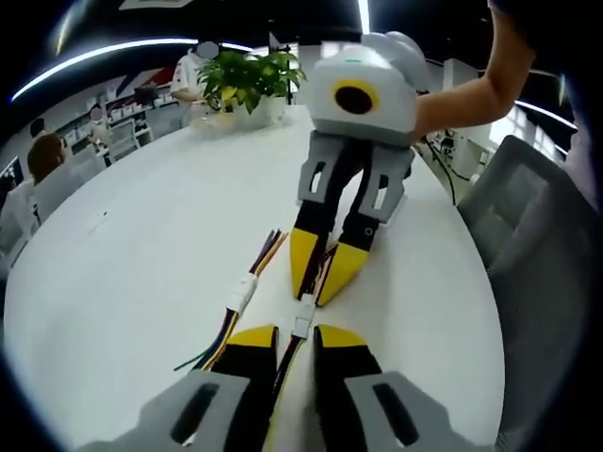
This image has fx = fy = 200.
Prompt: Compute the depth of the spot at pixel (240, 326) in camera coordinates. (Unit: millimeters) No need to be exact. Leave out the unit.
Response: 125

Prompt: Between the spot at pixel (159, 367) and the spot at pixel (373, 282), what's closest to the camera?
Response: spot at pixel (159, 367)

Prompt: How far is the spot at pixel (140, 160) from me, looking through this camera in millimeters? No need to be exact. Leave out the unit.
Response: 488

Prompt: Please tell me the depth of the spot at pixel (298, 290) as seen from the camera. (Unit: millimeters) No need to be exact. Leave out the unit.
Response: 139

Prompt: In three-dimensional space, how far apart are the spot at pixel (140, 160) and the spot at pixel (240, 326) in millimeters? No need to be exact. Leave out the unit.
Response: 699

Prompt: What's the z-distance of the spot at pixel (177, 360) from the camera in millimeters? No need to be exact. Leave out the unit.
Response: 98

Prompt: From where this photo was taken, how far away is the spot at pixel (410, 122) in millimeters? No need to be exact. Leave out the unit.
Response: 96

